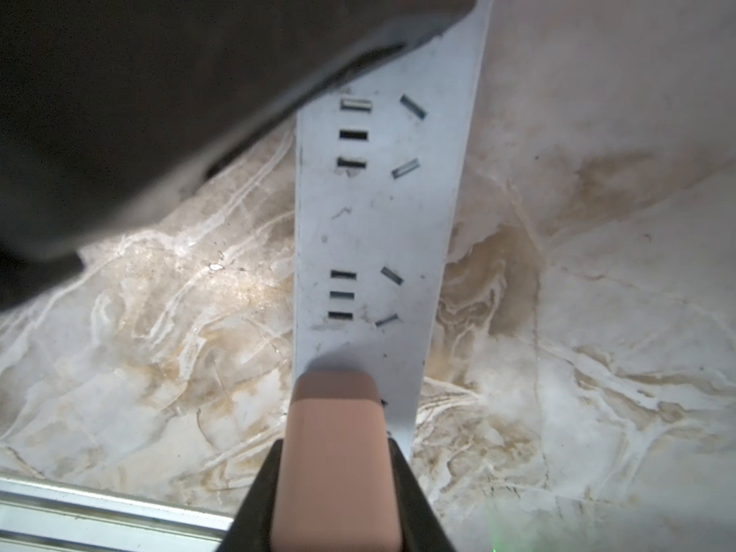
Looking through the camera, the pink block located at (337, 477) is about 3 inches away.
Measured from the camera, the spot at (276, 217) is 4 inches away.
The spot at (31, 402) sits 5 inches from the camera.
